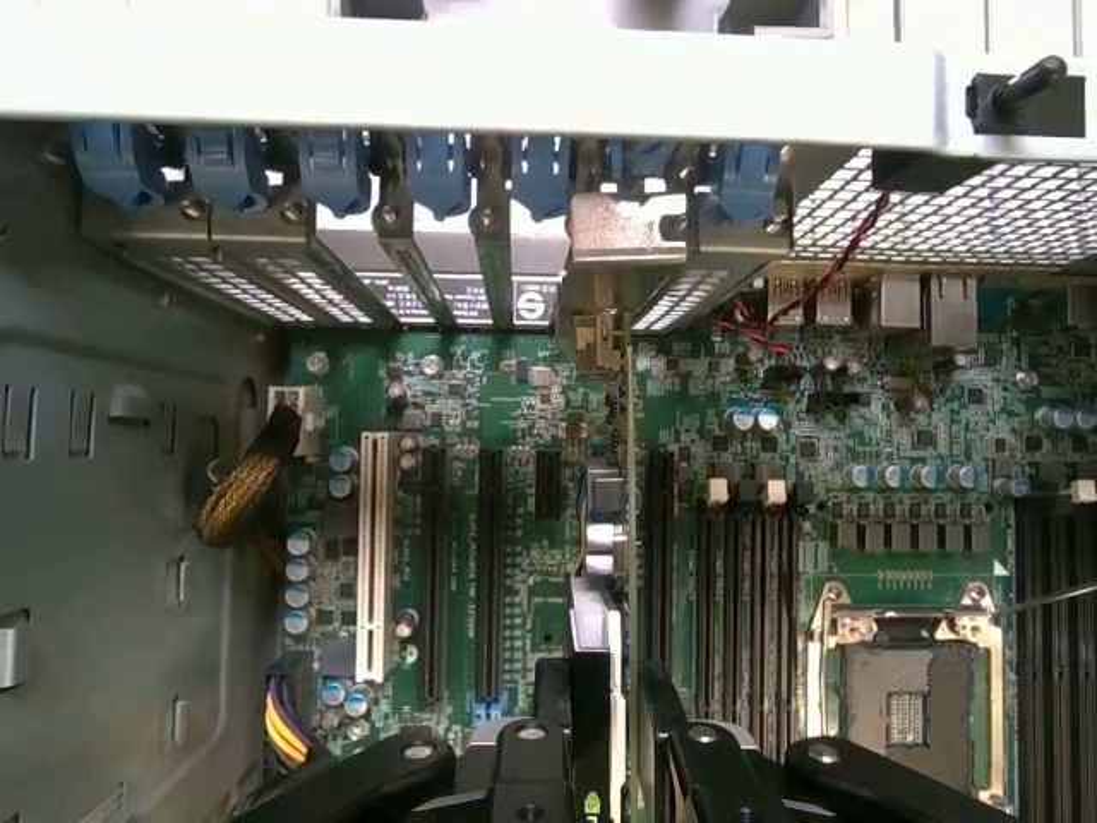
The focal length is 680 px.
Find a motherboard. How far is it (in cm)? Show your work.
Position in the image: (835, 480)
Edge pixels: (287, 560), (1032, 560)
Size in the image = 1032 - 287 = 745 px
Real size: about 27.5 cm
Depth = focal length * real size / size in the image = 680 * 27.5 / 745 = 25.1 cm
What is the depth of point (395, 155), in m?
0.135
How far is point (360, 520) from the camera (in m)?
0.235
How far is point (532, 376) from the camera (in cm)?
25.2
